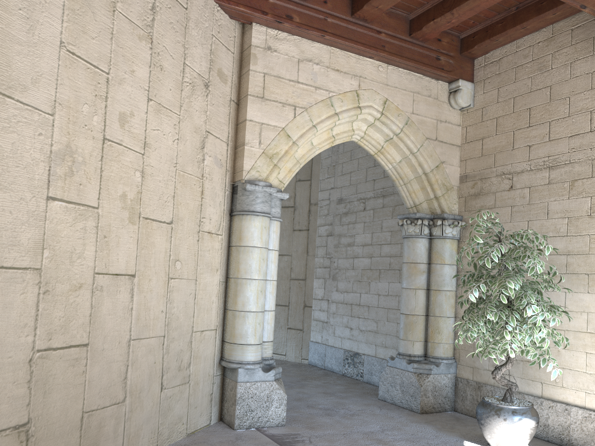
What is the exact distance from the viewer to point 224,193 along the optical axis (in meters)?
3.91

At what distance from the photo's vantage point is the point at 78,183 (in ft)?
8.30

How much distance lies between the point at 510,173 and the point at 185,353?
2.94 m

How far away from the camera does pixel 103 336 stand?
2.69 meters

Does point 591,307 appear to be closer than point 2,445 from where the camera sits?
No

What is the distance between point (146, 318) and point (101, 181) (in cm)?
83

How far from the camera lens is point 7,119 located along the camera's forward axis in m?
2.16

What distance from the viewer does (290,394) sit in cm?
494

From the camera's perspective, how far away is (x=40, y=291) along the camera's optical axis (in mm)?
2313

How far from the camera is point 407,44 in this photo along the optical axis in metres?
4.54

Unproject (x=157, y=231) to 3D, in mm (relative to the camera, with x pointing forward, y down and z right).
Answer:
(3126, 48, -818)

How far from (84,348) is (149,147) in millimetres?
1160

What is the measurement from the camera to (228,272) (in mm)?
3932

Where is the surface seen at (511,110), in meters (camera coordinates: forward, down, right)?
(4.48, -0.93, 1.78)

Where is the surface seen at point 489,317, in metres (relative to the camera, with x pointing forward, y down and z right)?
(3.33, 0.60, 1.21)

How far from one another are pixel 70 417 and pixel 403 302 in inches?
122

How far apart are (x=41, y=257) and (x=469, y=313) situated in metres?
2.64

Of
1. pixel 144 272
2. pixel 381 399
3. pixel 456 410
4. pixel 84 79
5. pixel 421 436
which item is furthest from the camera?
pixel 381 399

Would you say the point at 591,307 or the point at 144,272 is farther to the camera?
the point at 591,307

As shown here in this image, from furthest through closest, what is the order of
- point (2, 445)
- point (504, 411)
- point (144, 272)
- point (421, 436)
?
point (421, 436) → point (504, 411) → point (144, 272) → point (2, 445)

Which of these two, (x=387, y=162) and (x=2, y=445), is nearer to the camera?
(x=2, y=445)

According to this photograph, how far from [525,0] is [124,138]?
10.7ft

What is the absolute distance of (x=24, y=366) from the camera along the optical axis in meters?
2.23
